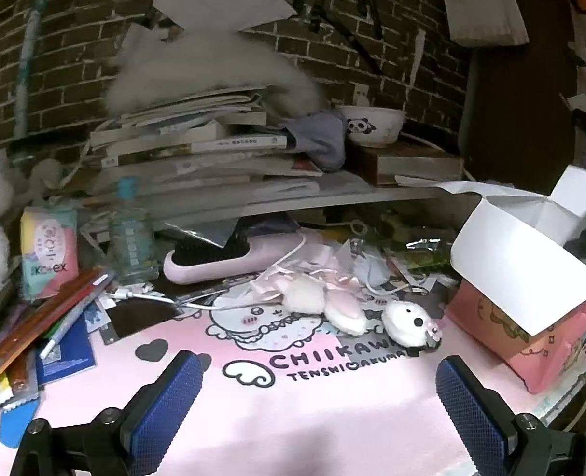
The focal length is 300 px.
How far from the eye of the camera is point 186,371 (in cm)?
9.6

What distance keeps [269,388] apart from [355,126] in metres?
0.36

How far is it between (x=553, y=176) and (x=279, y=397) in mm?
701

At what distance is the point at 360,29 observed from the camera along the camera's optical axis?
1.956 feet

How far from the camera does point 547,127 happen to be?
0.46 metres

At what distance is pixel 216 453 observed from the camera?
139 millimetres

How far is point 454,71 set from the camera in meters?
0.70

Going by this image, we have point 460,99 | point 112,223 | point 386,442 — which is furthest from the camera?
point 460,99

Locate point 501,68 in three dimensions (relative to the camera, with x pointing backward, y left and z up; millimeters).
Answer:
(-568, -549, 493)

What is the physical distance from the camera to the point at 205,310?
267mm

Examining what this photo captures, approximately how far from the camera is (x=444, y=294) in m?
0.33

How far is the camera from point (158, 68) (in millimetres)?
371

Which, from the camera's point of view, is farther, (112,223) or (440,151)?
(440,151)

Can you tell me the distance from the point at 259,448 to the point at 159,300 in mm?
178

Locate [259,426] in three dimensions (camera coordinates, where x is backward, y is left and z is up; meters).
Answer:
(-0.161, 0.023, -0.119)

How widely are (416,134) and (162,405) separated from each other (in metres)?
0.57

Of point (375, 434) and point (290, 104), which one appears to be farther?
point (290, 104)

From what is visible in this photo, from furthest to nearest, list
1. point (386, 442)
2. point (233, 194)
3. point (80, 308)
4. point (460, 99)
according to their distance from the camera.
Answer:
point (460, 99), point (233, 194), point (80, 308), point (386, 442)

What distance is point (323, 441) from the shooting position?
0.15m

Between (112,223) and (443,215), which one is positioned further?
(443,215)

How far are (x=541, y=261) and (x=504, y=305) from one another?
46mm

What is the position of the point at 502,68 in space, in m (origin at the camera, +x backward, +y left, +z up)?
(-0.566, -0.550, 0.491)

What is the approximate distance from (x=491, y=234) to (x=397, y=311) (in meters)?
0.11
